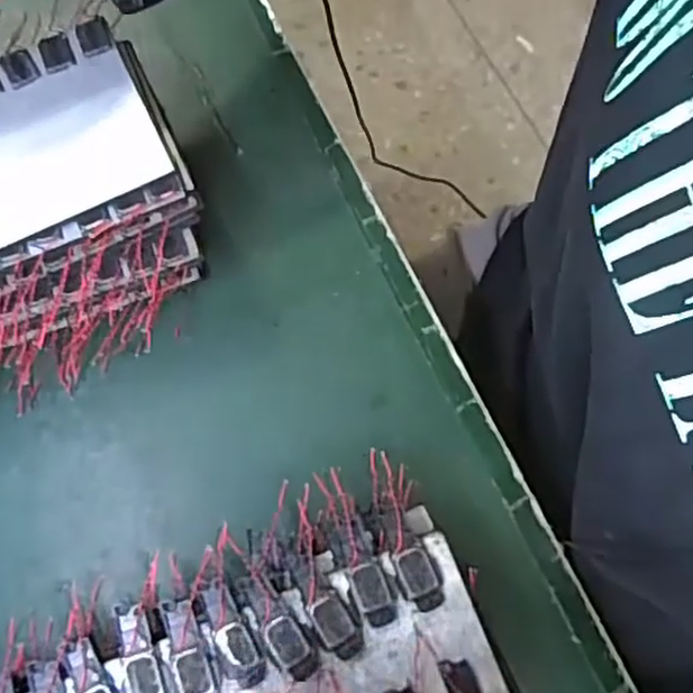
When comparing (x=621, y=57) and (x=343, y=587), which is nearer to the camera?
(x=621, y=57)

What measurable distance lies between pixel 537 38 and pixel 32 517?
3.684 feet

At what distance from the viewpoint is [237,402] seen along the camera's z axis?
0.355 metres

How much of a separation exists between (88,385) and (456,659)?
0.656ft

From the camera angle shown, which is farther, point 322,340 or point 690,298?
point 322,340

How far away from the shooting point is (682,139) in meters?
0.219

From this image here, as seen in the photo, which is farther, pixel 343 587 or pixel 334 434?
pixel 334 434

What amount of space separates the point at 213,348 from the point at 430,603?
0.496 ft

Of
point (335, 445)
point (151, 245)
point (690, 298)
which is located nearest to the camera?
point (690, 298)

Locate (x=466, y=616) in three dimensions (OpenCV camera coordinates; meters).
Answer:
(0.043, 0.098, 0.285)

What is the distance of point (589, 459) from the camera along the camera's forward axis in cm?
29.0

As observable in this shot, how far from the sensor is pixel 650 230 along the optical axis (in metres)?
0.231

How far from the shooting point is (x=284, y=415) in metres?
0.357

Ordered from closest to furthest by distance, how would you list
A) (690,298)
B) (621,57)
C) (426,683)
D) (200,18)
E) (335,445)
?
(690,298) < (621,57) < (426,683) < (335,445) < (200,18)

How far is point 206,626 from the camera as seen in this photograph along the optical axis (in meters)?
0.277

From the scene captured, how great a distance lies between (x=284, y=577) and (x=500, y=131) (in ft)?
3.304

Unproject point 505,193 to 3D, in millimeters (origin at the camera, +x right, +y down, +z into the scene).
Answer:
(240, -237, 1143)

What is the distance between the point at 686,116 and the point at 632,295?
5.6 centimetres

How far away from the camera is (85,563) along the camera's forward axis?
0.332 metres

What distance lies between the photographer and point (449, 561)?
0.949ft

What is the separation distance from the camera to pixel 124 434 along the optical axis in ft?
1.143

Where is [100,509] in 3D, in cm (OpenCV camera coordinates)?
(-11.5, 7.5, 34.0)

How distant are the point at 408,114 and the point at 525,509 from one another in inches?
36.25
